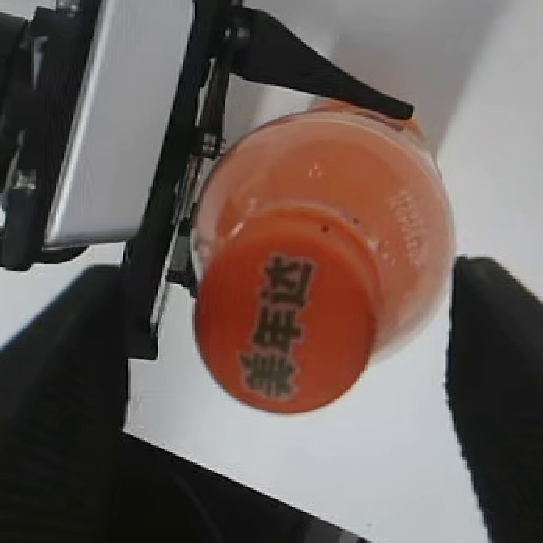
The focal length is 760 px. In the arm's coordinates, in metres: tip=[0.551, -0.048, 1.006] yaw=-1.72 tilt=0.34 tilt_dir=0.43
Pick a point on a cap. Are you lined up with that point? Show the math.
Cap: pixel (287, 331)
Where the gripper would land: (289, 320)
Gap right in the picture ≈ 0.000 m
Gap up in the picture ≈ 0.000 m
Picture right, in the arm's axes = (cos(yaw), sin(yaw)) = (cos(-1.72), sin(-1.72)) = (-0.149, -0.989)
Picture up, in the arm's axes = (-sin(yaw), cos(yaw)) = (0.989, -0.149)
Move = gap right × picture right + gap up × picture up = 0.000 × (-0.149, -0.989) + 0.000 × (0.989, -0.149) = (0.000, 0.000) m
Target = tip + move = (0.551, -0.048) + (0.000, 0.000) = (0.551, -0.048) m
Distance to move = √(0.000² + 0.000²) = 0.000 m
Lined up (within 0.02 m)? 0.000 < 0.02, so yes
